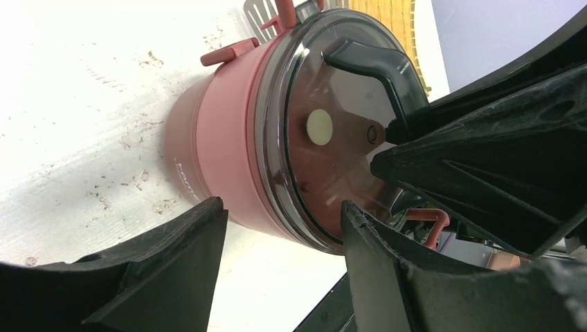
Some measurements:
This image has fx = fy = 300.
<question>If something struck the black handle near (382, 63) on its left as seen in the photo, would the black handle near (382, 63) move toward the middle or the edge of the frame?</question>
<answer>the edge</answer>
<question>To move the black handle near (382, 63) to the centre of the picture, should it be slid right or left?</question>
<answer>left</answer>
